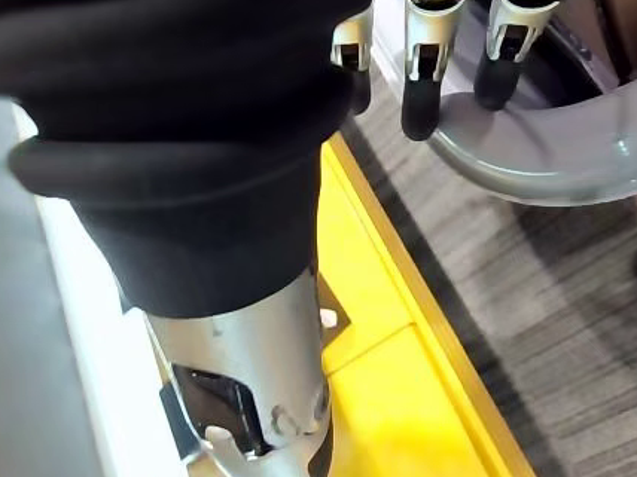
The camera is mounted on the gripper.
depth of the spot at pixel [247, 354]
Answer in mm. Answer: 79
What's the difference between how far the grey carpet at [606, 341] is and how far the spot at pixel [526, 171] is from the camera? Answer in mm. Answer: 422
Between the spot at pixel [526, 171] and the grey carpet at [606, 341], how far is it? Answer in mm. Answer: 541
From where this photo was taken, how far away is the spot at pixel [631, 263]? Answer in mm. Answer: 533
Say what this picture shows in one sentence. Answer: It shows a close-up of black and silver robotic hand parts over a bright yellow surface beside a grey floor.
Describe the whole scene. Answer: A large black and silver mechanical part fills much of the left and centre, with several black-tipped mechanical fingers along the top. Behind it are a bright yellow surface and a grey, streaked floor. A smooth, pale grey curved object sits at the upper right.
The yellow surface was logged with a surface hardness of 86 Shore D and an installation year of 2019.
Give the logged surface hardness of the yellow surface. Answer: The logged surface hardness is 86 Shore D.
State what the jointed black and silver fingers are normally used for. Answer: They are normally used for grasping and handling objects.
